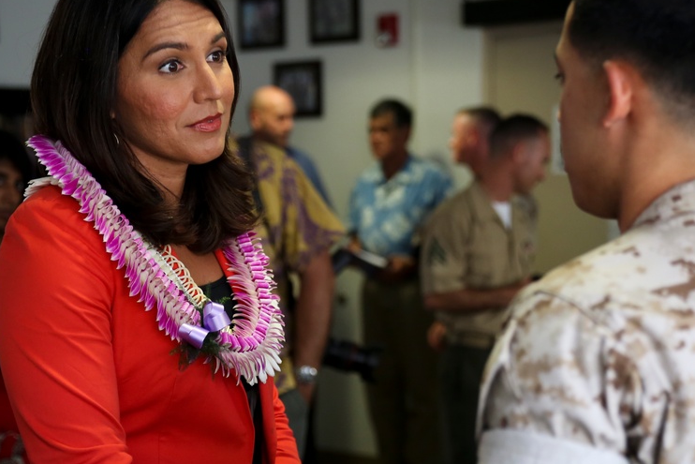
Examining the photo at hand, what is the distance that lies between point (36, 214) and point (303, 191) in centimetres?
168

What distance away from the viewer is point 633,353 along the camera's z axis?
2.95 feet

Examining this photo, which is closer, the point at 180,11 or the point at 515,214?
the point at 180,11

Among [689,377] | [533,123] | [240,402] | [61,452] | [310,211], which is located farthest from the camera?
[533,123]

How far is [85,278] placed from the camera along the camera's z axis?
4.27ft

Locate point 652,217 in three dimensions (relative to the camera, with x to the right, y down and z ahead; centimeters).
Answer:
(31, -1, 100)

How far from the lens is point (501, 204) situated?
428 centimetres

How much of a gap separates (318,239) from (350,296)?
3227 millimetres

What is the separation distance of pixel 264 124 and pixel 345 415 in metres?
1.90

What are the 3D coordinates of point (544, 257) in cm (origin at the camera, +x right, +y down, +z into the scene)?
(111, 14, 551)

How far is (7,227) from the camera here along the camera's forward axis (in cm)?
133

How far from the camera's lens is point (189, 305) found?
1.42m

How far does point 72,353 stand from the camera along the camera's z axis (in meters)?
1.26

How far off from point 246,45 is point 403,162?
1683mm

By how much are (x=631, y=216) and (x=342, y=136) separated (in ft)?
17.5

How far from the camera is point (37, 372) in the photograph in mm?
1252

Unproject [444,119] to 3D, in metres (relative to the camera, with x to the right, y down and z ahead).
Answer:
(0.58, -0.67, 5.85)

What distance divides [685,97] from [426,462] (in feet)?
15.4

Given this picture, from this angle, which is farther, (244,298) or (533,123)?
(533,123)

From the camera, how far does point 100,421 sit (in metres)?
1.27

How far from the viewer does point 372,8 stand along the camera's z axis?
608 centimetres

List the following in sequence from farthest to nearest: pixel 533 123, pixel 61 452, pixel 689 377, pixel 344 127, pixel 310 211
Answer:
pixel 344 127
pixel 533 123
pixel 310 211
pixel 61 452
pixel 689 377

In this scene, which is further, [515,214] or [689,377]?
[515,214]
